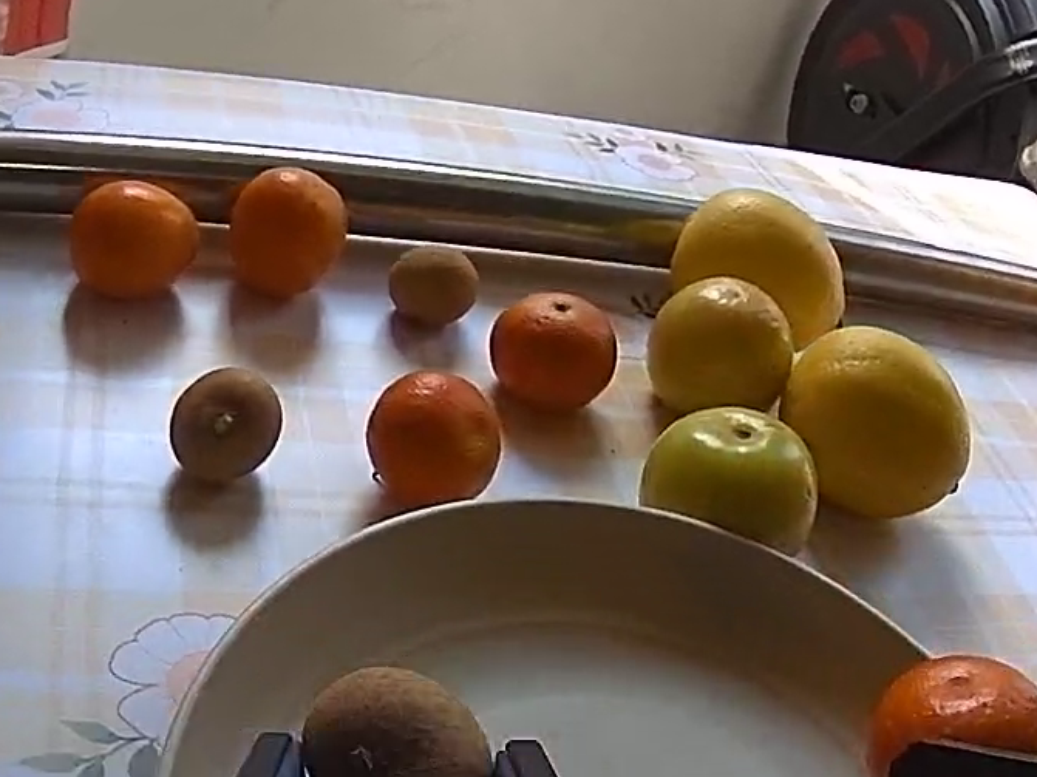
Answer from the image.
### With x increasing toward the image's left edge, which of the lemon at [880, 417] or the small brown fruit at [433, 285] has the larger x?
Options: the small brown fruit | the lemon
the small brown fruit

### If you're looking at the lemon in the image and want to look at the brown kiwi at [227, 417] next, which way do you shift your gaze, left or right?
Options: left | right
left

### Relative to the white plate at [683, 669], is the camera's pointing error a rightward one?
Options: no | yes
no

### For someone facing the lens head-on, which arm, right or left, would have to reach across their body to touch the brown kiwi?
Options: right | left
left

